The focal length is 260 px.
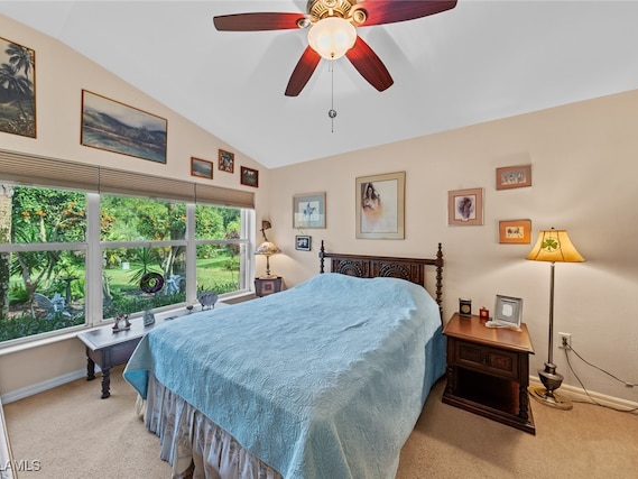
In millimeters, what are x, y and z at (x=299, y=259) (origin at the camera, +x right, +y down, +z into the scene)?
(-287, 305, 3989)

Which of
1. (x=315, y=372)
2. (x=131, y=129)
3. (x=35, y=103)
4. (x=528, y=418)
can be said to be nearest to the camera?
(x=315, y=372)

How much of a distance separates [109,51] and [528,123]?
3.87 m

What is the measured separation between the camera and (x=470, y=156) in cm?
263

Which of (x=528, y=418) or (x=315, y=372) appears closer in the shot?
(x=315, y=372)

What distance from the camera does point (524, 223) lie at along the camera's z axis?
236 cm

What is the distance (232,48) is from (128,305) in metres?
2.85

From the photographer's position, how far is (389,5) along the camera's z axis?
1275mm

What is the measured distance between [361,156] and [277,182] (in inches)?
59.2

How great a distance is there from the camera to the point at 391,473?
1.32 m

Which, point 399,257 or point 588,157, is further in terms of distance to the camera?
point 399,257

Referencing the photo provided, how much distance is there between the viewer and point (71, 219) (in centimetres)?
260

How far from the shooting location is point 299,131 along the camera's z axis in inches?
127

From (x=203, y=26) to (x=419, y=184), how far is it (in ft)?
7.97

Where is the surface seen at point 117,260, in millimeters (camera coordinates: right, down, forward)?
(-2199, 233, 2908)

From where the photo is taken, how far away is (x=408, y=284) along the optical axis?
2.67m

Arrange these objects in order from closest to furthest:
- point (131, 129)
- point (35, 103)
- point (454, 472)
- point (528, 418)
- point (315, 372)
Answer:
point (315, 372) → point (454, 472) → point (528, 418) → point (35, 103) → point (131, 129)

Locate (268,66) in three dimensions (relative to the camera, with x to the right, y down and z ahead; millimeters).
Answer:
(-449, -1535, 2361)

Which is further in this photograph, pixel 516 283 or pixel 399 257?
pixel 399 257

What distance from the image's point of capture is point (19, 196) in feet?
7.68

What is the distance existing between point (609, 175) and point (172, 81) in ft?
13.1

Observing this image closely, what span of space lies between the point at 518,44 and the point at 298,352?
2539 millimetres

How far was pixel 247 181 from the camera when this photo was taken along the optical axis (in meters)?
3.98
